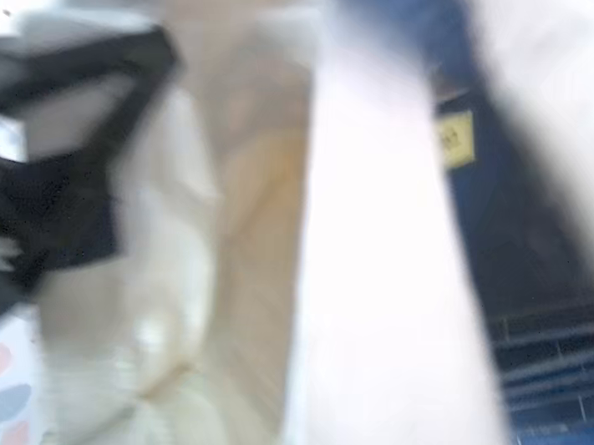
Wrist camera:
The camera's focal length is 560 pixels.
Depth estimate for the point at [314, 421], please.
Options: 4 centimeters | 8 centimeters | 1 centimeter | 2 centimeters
8 centimeters
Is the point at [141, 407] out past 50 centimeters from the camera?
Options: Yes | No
No
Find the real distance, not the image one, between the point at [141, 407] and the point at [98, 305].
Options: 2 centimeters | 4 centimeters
4 centimeters
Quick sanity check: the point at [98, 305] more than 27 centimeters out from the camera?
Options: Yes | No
No
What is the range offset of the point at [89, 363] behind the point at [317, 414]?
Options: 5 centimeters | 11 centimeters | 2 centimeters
11 centimeters
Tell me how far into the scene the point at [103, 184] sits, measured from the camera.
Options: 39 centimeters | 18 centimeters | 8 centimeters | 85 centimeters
18 centimeters
